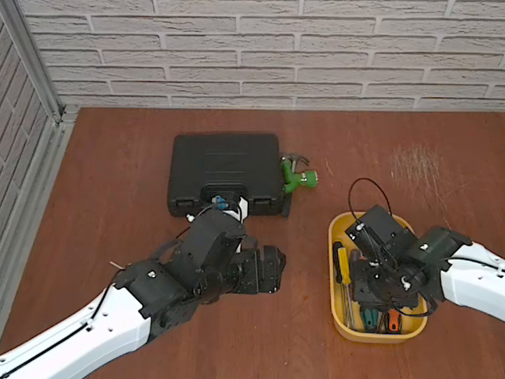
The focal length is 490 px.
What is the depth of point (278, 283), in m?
0.71
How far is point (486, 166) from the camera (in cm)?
112.7
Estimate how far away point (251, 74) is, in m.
1.18
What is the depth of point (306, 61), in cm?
116.2
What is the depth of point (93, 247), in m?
0.99
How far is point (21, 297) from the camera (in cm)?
92.6
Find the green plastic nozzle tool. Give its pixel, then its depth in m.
(293, 180), 1.066 m
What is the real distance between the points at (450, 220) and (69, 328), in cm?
79.4
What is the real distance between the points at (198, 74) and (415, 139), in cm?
54.5
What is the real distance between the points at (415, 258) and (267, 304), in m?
0.40
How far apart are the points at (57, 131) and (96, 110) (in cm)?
10.7
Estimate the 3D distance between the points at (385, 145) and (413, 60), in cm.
21.0
